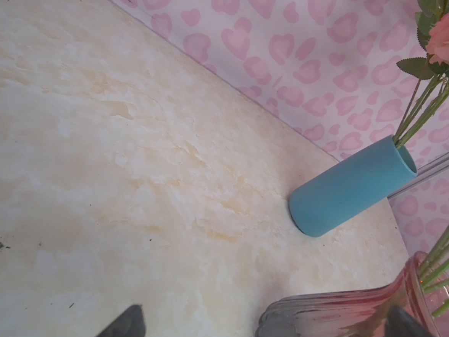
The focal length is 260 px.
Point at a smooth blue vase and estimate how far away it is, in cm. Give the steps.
Pixel: (380, 169)
Edges: (337, 164), (364, 209)
Size in pixels = √((364 − 337)² + (209 − 164)²) = 52 px
Physical size ≈ 8.4 cm
Distance from the camera = focal length × physical size / size in pixels = 260 × 8.4 / 52 = 42.0 cm
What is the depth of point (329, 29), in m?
0.55
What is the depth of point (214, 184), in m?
0.41
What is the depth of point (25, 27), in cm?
32.9
